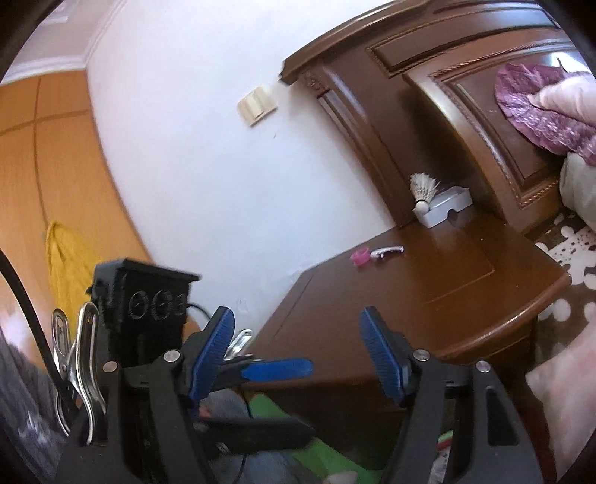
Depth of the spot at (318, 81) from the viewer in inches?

16.0 inches

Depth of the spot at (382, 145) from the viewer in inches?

17.0 inches

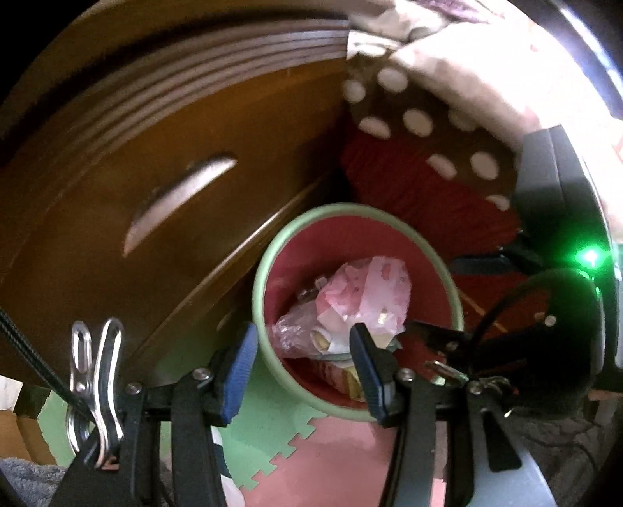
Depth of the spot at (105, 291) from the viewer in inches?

4.5 inches

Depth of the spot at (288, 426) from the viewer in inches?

14.2 inches

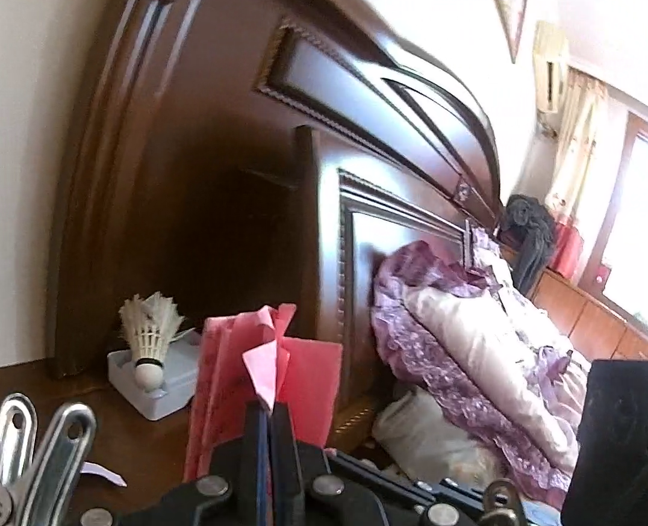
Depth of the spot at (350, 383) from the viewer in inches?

15.4 inches

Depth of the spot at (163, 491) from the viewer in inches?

8.5 inches

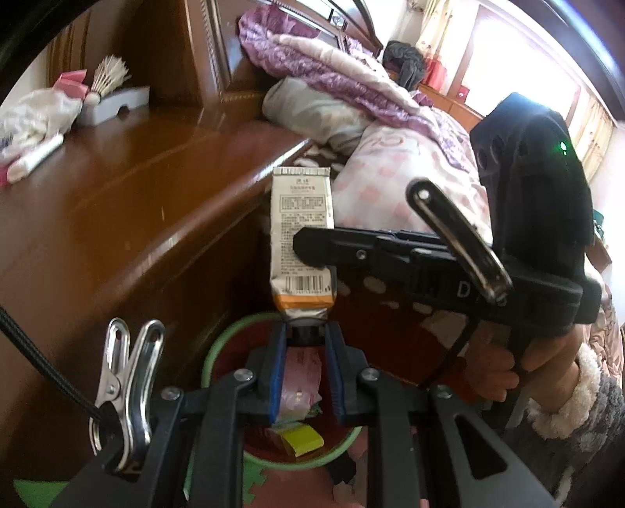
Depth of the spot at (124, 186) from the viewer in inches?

4.5 inches

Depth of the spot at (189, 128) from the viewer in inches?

7.6 inches

